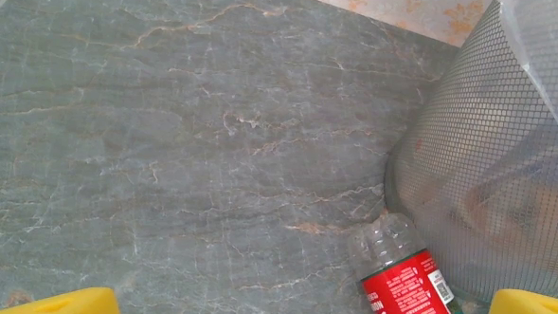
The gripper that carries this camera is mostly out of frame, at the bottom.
Along the gripper's pointing direction, would the red label near <409, 309> lie beyond a 190 millimetres advance?
no
The red label near <409, 309> — how much sideways and how much up or down to line up? A rough figure will do. Say it as you would aloud.
eighty millimetres right / one hundred forty-four millimetres down
